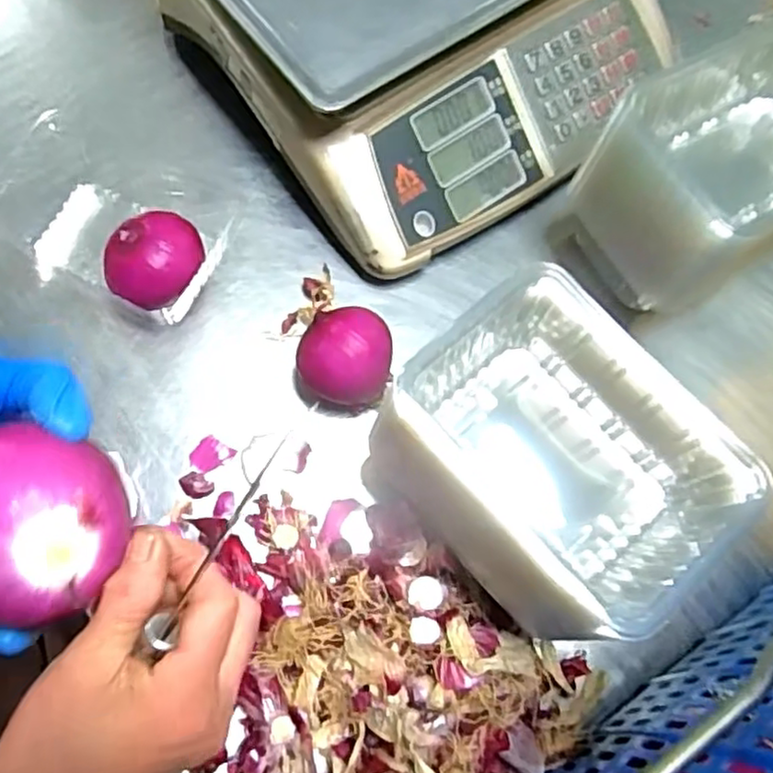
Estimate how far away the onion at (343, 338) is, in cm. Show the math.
Edges: (326, 264), (326, 408)
True span ≈ 10.6 cm
Apparent span = 408 − 264 = 144 px
Focal length ≈ 670 px
Distance = focal length × true span / apparent span = 670 × 10.6 / 144 = 49.3 cm
